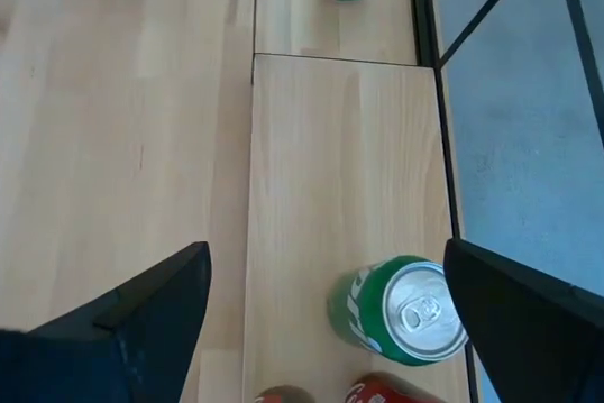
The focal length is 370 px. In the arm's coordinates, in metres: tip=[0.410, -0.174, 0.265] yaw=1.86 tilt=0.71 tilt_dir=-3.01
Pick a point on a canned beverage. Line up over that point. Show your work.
Canned beverage: pixel (391, 307)
Where the gripper would land: (266, 305)
Gap right in the image ≈ 0.062 m
Gap up in the image ≈ -0.007 m
Image right, in the arm's axes = (cos(yaw), sin(yaw)) = (cos(1.86), sin(1.86)) = (-0.285, 0.958)
Image up, in the arm's axes = (-sin(yaw), cos(yaw)) = (-0.958, -0.285)
Move = gap right × image right + gap up × image up = 0.062 × (-0.285, 0.958) + (-0.007) × (-0.958, -0.285) = (-0.011, 0.061) m
Target = tip + move = (0.410, -0.174) + (-0.011, 0.061) = (0.399, -0.113) m
Length of the move = √((-0.011)² + 0.061²) = 0.062 m
Lined up to begin with (within 0.02 m)? 0.062 ≥ 0.02, so no
